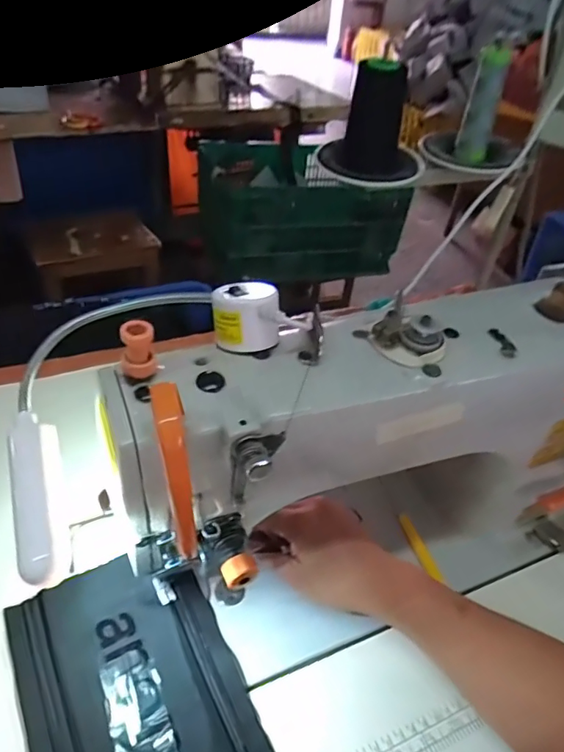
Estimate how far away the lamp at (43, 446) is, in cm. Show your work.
Endpoints: (177, 291), (24, 583)
Physical size ≈ 19.0 cm
Size in the image = √((177 - 24)² + (583 - 291)²) = 330 px
Focal length ≈ 520 px
Distance = focal length × physical size / size in the image = 520 × 19.0 / 330 = 29.9 cm
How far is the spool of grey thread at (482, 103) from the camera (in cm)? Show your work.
Endpoints: (499, 41), (466, 165)
Physical size ≈ 14.4 cm
Size in the image = √((499 - 466)² + (165 - 41)²) = 128 px
Distance = focal length × physical size / size in the image = 520 × 14.4 / 128 = 58.5 cm
